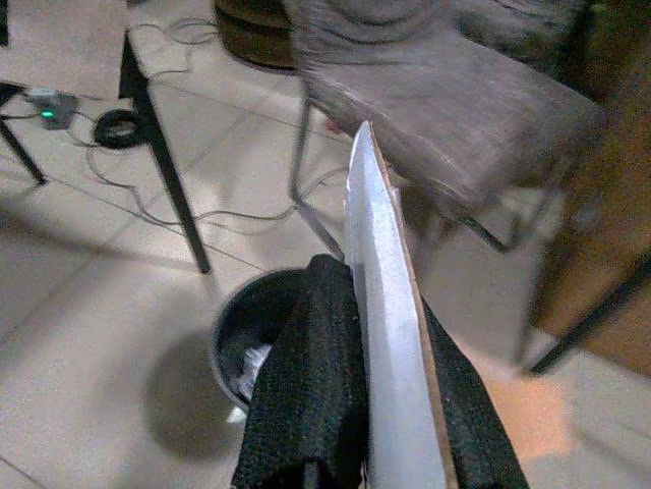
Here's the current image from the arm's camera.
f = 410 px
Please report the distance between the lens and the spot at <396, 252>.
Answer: 0.071 m
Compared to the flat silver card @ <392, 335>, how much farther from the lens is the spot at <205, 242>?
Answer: 0.942 m
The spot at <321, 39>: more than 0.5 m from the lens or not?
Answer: Yes
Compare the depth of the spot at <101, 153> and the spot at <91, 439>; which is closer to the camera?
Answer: The spot at <91, 439>
